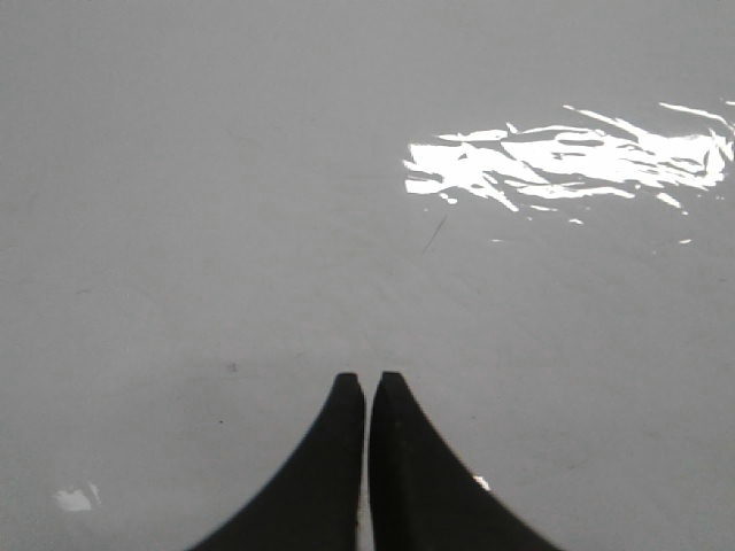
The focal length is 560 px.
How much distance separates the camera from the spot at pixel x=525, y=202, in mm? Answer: 214 millimeters.
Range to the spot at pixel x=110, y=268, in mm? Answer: 208 millimeters.
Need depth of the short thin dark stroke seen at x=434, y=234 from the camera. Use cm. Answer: 21.0 centimeters.
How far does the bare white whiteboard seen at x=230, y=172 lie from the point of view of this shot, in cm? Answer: 22.1 centimeters.
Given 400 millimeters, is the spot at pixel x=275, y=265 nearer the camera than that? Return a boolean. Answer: True
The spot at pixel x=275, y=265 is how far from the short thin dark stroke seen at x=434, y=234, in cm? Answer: 6.0 centimeters.
